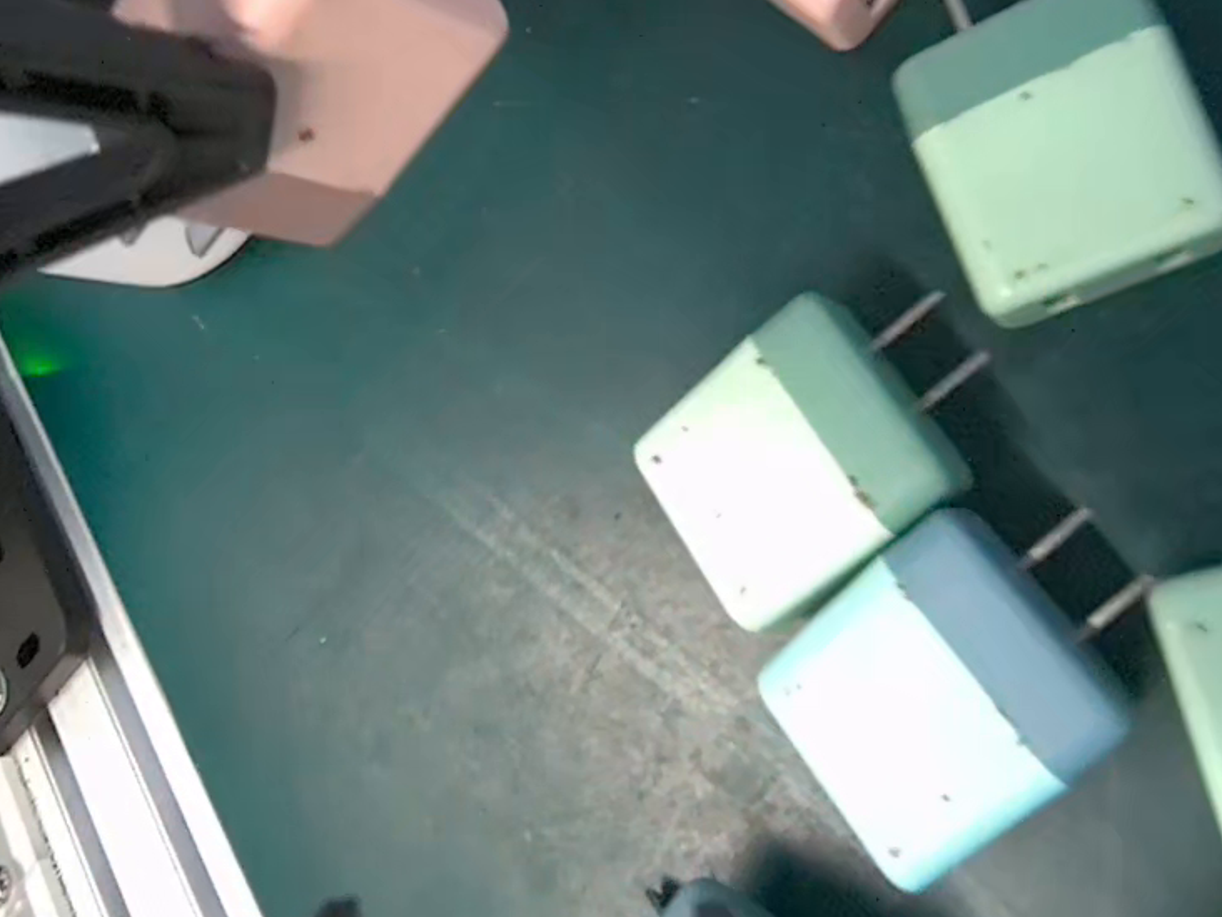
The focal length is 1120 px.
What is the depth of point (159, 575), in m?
0.309
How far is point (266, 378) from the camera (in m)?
0.299
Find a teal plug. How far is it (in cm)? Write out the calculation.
Location: (1050, 112)
Endpoints: (1007, 9), (1124, 286)
Size in the image = √((1124 - 1007)² + (286 - 9)²) = 301 px
Actual size ≈ 4.8 cm
Distance from the camera = focal length × actual size / size in the image = 1120 × 4.8 / 301 = 17.9 cm
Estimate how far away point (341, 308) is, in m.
0.289
